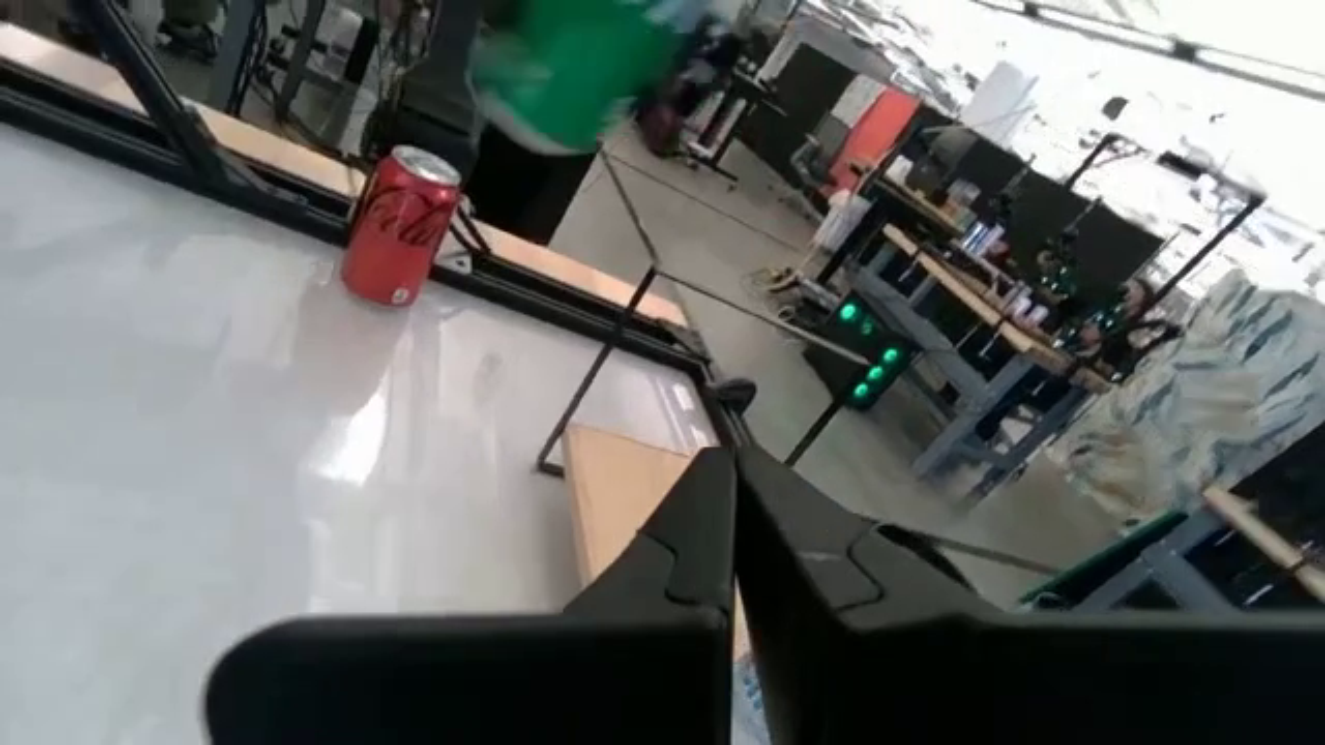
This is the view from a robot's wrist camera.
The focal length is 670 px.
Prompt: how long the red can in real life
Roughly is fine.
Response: About 0.13 meters

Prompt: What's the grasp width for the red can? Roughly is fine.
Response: About 0.07 meters

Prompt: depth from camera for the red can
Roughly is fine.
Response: About 0.52 meters

